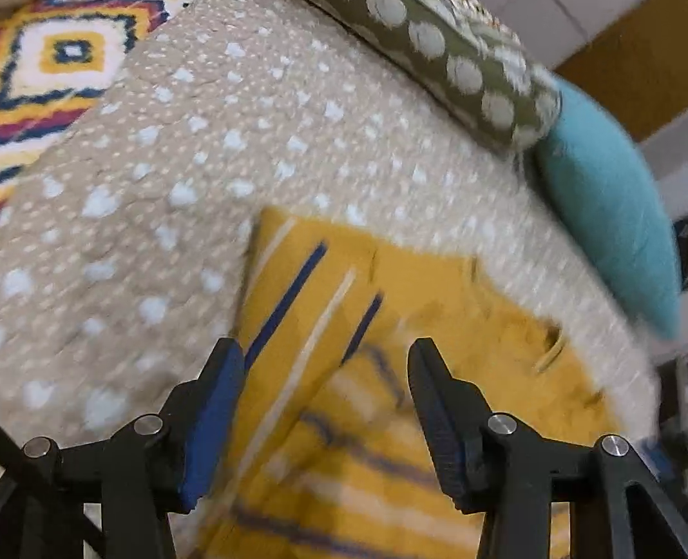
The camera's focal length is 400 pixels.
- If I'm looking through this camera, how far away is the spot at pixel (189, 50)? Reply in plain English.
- The spot at pixel (189, 50) has a depth from the camera of 23.7 centimeters.
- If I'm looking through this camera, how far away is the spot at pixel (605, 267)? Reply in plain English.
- The spot at pixel (605, 267) has a depth from the camera of 46.6 centimeters.
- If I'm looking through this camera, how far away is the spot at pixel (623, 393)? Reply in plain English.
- The spot at pixel (623, 393) has a depth from the camera of 45.6 centimeters.
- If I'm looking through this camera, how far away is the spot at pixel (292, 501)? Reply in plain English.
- The spot at pixel (292, 501) has a depth from the camera of 13.3 centimeters.
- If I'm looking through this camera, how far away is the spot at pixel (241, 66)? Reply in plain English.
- The spot at pixel (241, 66) has a depth from the camera of 26.0 centimeters.
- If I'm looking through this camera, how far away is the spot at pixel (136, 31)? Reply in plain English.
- The spot at pixel (136, 31) has a depth from the camera of 22.1 centimeters.
